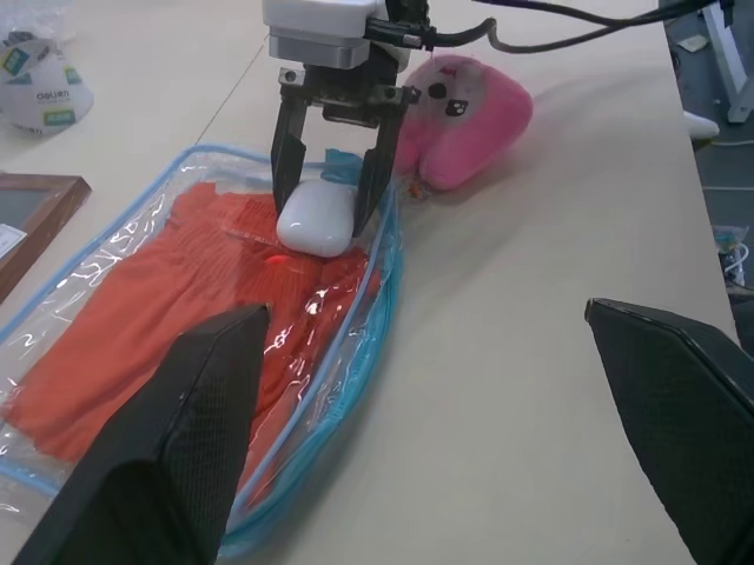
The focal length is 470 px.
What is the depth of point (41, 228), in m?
0.370
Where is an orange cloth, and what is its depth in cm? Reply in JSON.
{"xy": [216, 259], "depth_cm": 27.5}
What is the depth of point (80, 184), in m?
0.404
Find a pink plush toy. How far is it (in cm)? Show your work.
Pixel: (473, 111)
Opposite edges: (431, 186), (484, 65)
Span in pixels = sqrt((484 - 431)^2 + (186 - 65)^2) = 132 px
Real span ≈ 8.7 cm
Depth = focal length * real span / span in pixels = 470 * 8.7 / 132 = 31.0 cm
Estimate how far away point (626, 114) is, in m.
0.348
